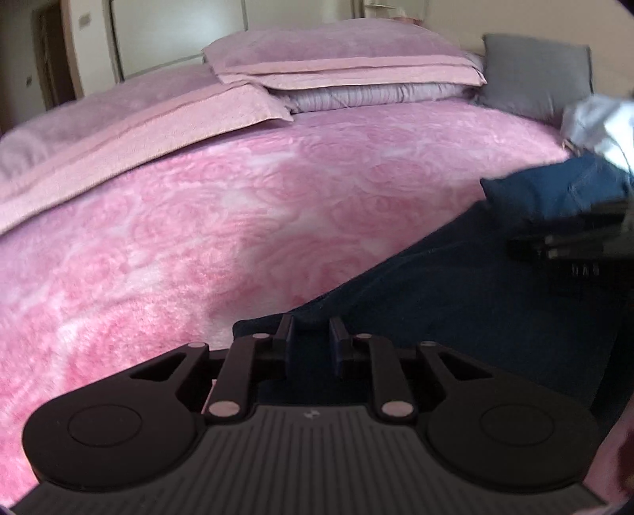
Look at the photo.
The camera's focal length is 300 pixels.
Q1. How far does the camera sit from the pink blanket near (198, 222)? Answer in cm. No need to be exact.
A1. 29 centimeters

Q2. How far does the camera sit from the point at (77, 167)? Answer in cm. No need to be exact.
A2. 36 centimeters

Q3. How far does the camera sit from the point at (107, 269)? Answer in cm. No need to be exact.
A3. 24 centimeters

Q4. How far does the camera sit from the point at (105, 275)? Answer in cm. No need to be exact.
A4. 23 centimeters

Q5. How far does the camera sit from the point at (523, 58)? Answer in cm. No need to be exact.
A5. 55 centimeters

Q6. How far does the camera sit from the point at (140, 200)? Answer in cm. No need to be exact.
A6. 34 centimeters

